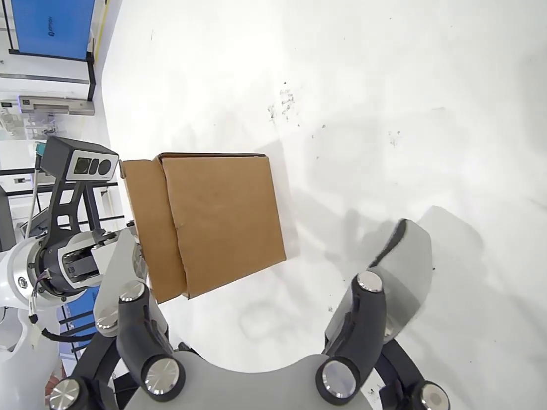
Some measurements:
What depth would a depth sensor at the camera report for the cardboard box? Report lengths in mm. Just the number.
144
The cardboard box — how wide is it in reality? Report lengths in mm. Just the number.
94
